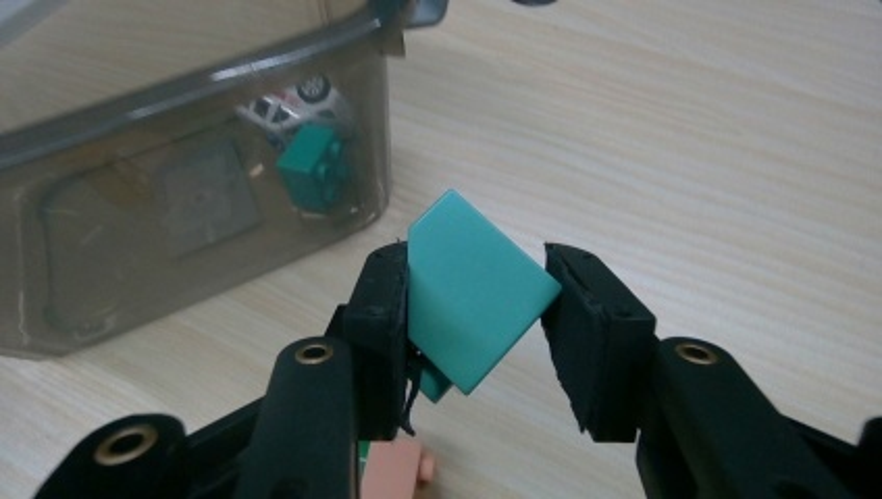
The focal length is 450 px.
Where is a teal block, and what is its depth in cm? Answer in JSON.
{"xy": [473, 290], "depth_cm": 9.0}
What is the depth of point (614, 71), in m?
0.300
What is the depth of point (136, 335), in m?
0.222
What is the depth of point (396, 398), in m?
0.074
